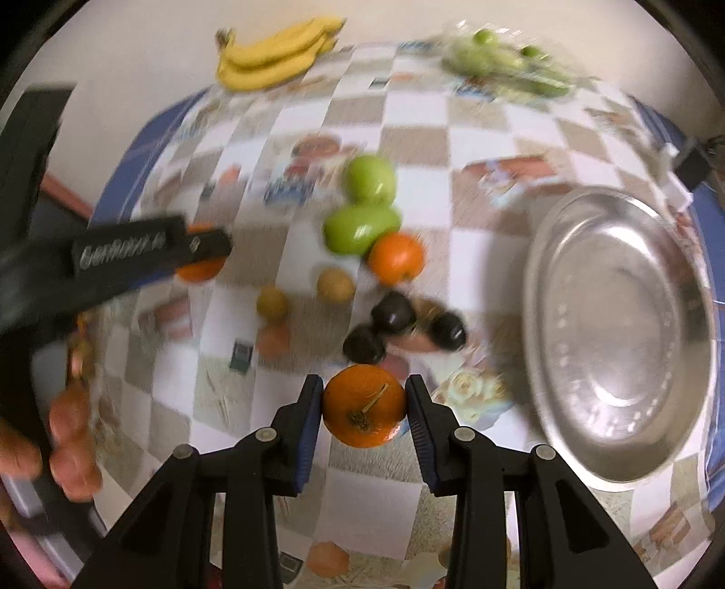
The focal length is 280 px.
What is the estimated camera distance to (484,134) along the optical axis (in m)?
0.213

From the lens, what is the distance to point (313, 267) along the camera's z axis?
0.214 meters

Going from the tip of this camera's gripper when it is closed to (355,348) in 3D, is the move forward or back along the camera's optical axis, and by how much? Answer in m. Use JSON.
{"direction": "forward", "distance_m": 0.044}

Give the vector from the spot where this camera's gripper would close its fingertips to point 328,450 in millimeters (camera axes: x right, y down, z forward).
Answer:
(-24, 60, 48)

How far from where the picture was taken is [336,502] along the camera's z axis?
16.5 cm

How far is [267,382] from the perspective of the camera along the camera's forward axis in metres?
0.197

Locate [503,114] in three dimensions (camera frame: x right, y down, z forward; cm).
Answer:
(15.3, -21.3, 21.5)

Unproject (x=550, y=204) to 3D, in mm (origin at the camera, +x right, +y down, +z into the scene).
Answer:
(163, -92, 186)

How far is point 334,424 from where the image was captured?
0.358 ft

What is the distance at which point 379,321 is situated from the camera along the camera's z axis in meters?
0.173

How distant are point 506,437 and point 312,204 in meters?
0.239

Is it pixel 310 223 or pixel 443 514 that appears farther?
pixel 310 223

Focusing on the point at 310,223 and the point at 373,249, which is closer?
the point at 373,249

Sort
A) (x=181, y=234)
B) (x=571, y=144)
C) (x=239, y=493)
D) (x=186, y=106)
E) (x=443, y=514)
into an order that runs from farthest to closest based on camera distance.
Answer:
(x=186, y=106), (x=571, y=144), (x=443, y=514), (x=181, y=234), (x=239, y=493)

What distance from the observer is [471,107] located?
224 millimetres

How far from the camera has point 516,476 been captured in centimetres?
6.2

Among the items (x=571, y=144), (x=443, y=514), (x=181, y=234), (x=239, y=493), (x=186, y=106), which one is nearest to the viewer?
(x=239, y=493)

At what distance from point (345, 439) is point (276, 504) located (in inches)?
4.99

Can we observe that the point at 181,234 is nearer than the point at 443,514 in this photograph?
Yes

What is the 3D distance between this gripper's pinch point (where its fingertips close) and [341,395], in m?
0.023

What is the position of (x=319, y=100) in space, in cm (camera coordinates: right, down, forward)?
(-5.1, -26.0, 26.9)

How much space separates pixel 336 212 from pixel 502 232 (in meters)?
0.127

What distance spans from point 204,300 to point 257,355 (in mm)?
83

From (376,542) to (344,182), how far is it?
0.959ft

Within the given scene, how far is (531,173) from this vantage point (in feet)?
0.641

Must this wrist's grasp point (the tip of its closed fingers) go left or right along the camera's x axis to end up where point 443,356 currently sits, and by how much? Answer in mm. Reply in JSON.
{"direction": "right", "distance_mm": 54}

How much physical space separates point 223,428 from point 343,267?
0.165 metres
